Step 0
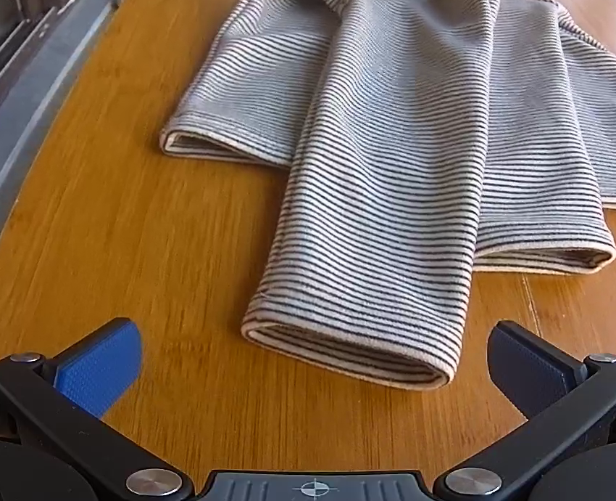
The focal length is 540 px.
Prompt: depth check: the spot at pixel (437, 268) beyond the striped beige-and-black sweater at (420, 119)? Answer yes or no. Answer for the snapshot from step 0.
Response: No.

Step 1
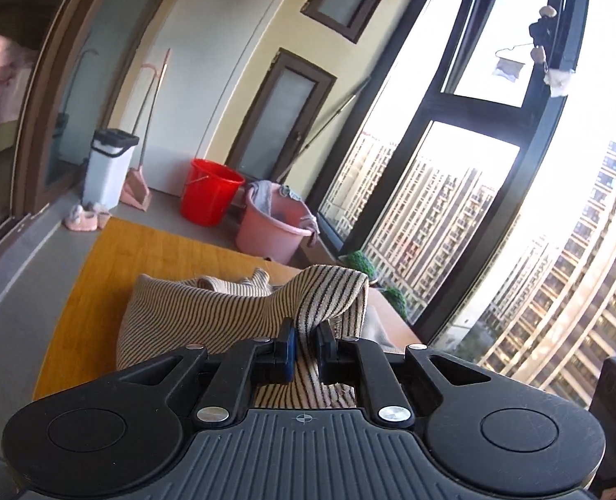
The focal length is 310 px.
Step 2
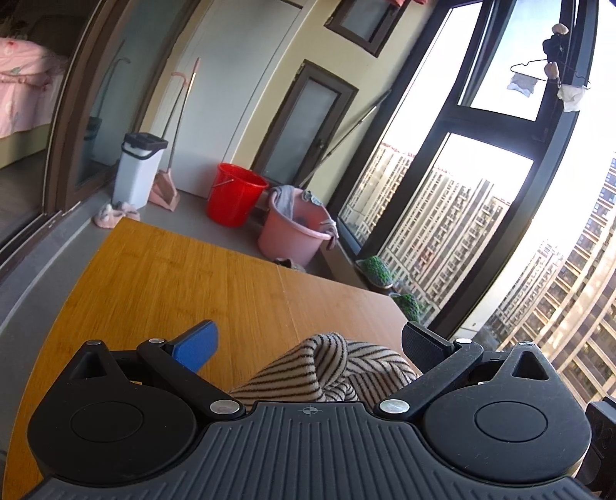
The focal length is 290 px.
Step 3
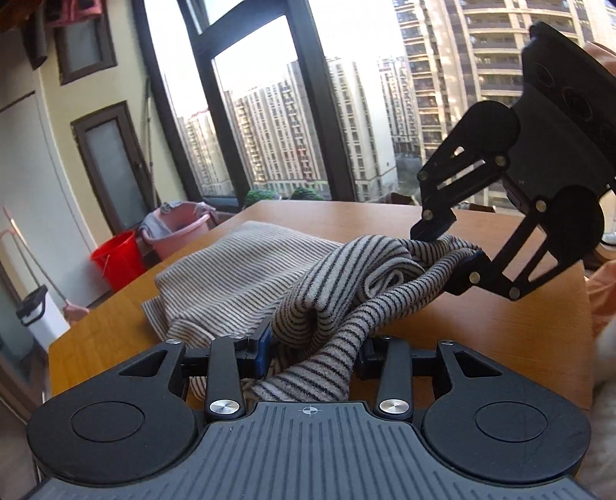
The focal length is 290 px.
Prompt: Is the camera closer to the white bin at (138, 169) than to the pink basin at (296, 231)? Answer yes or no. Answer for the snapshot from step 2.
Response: Yes.

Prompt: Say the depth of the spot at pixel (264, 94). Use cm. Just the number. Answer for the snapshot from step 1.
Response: 178.1

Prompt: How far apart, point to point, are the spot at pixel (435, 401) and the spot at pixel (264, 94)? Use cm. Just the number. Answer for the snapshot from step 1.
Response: 202.9

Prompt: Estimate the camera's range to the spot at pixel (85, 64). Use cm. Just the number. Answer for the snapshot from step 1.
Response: 111.5

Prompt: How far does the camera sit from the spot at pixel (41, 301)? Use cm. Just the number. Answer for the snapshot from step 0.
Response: 23.1

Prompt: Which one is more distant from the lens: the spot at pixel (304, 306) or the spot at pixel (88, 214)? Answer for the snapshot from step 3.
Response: spot at pixel (88, 214)

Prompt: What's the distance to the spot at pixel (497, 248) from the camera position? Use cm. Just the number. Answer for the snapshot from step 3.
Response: 26.9

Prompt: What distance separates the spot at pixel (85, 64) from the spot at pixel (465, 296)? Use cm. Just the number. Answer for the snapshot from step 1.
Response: 214.7

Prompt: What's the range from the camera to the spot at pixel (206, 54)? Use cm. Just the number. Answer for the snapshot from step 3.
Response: 114.5

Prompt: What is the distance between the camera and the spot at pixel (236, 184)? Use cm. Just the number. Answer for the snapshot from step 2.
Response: 159.1

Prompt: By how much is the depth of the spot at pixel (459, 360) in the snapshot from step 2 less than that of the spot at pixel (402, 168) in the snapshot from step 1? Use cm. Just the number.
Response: 139.6

